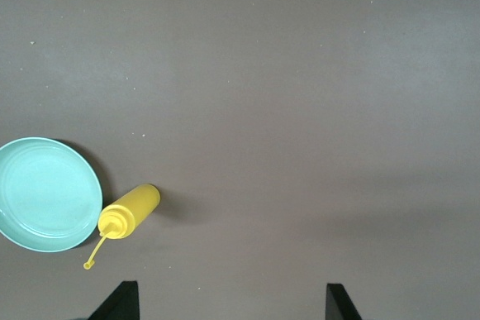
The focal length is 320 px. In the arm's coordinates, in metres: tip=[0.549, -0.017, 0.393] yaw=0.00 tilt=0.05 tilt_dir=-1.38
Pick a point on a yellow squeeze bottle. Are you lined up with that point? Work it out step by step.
Yellow squeeze bottle: pixel (119, 218)
Going straight down, the gripper lands at: (246, 172)
Gap right in the picture ~ -0.162 m
Gap up in the picture ~ -0.035 m
Picture right, in the arm's axes = (cos(yaw), sin(yaw)) = (cos(0.00), sin(0.00)) = (1.000, 0.000)
Picture up, in the arm's axes = (-sin(yaw), cos(yaw)) = (0.000, 1.000)
Move = gap right * picture right + gap up * picture up = -0.162 * (1.000, 0.000) + (-0.035) * (0.000, 1.000) = (-0.162, -0.035) m
New position = tip + move = (0.549, -0.017) + (-0.162, -0.035) = (0.387, -0.052) m
Length of the move = sqrt((-0.162)**2 + (-0.035)**2) = 0.166 m
Lined up (within 0.02 m)? 0.166 >= 0.02, so no
